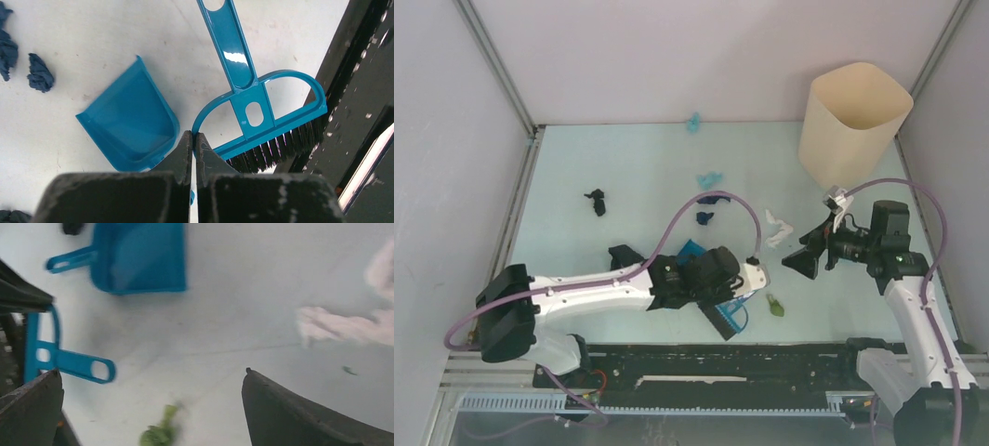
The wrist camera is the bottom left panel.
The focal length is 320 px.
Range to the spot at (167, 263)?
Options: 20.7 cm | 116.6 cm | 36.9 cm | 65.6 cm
36.9 cm
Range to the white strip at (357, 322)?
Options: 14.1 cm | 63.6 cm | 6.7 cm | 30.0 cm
30.0 cm
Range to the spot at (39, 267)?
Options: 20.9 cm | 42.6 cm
42.6 cm
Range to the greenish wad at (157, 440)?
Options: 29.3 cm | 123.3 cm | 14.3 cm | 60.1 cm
29.3 cm
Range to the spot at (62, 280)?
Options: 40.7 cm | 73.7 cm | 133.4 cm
40.7 cm
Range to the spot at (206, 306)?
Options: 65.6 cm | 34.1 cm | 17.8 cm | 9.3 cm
34.1 cm
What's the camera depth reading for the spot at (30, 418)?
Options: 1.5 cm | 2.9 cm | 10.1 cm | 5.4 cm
10.1 cm
